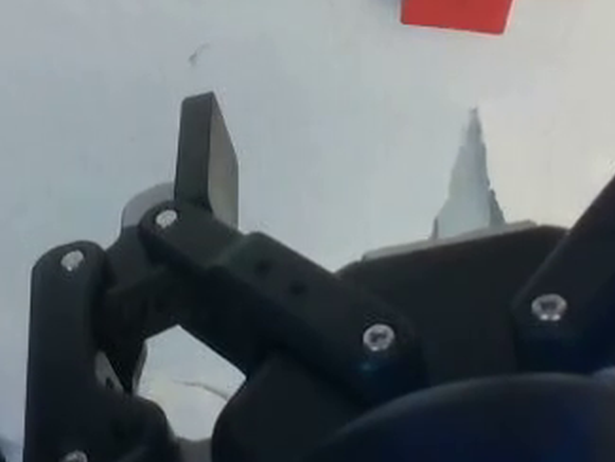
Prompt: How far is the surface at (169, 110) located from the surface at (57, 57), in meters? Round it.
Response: Approximately 0.07 m.

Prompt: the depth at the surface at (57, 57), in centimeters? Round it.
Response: Roughly 63 cm from the viewpoint.

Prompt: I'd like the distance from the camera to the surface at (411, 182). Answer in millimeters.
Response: Roughly 670 mm from the viewpoint.

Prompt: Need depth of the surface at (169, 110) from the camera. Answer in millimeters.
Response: Roughly 646 mm from the viewpoint.

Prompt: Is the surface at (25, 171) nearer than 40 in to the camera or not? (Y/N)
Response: Y

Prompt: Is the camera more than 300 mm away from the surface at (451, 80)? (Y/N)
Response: Y

